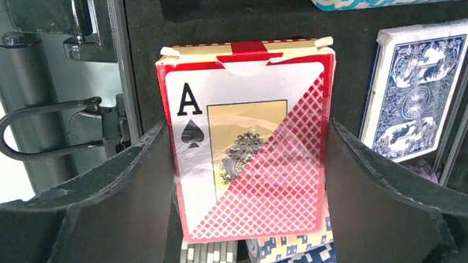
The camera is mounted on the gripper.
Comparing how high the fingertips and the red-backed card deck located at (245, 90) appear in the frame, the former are lower.
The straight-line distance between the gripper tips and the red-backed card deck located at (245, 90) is 1.1 in.
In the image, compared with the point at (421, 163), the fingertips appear higher.
